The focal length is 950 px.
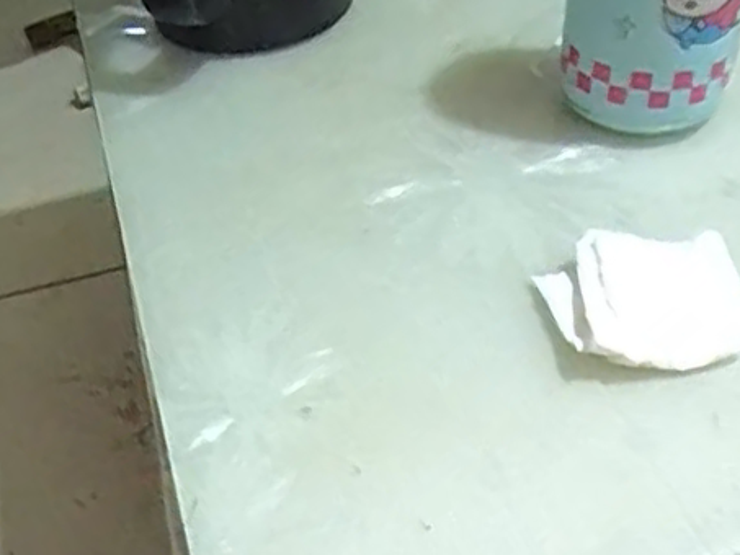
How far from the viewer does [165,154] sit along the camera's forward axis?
48.6 cm

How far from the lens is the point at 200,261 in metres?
0.428

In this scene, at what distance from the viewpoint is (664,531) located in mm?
330

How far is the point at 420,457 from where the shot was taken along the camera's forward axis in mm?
352

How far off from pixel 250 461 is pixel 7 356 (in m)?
0.732

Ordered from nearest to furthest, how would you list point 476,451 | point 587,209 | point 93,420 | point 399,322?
point 476,451, point 399,322, point 587,209, point 93,420

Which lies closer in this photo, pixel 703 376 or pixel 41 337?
pixel 703 376

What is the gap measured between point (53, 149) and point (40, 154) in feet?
0.059

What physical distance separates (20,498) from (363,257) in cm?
60.3

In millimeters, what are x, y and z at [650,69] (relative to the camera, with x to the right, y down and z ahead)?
(127, -94, 437)

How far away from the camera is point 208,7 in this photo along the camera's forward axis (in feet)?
1.656

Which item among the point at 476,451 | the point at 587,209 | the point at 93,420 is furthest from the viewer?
the point at 93,420

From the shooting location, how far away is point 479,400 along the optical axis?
0.370m

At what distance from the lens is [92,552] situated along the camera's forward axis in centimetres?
82.2

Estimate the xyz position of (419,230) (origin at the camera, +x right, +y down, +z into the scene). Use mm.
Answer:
(22, -21, 431)

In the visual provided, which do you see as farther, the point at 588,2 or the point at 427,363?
the point at 588,2

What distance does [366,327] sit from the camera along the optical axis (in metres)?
0.398

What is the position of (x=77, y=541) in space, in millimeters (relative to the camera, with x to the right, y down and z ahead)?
(-259, 234, 835)

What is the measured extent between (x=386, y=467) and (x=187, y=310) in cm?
11.6

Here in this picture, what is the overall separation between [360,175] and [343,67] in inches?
3.58

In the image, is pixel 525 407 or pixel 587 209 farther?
pixel 587 209

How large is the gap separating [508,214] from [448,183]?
0.110 feet

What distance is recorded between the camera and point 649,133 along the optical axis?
0.464m
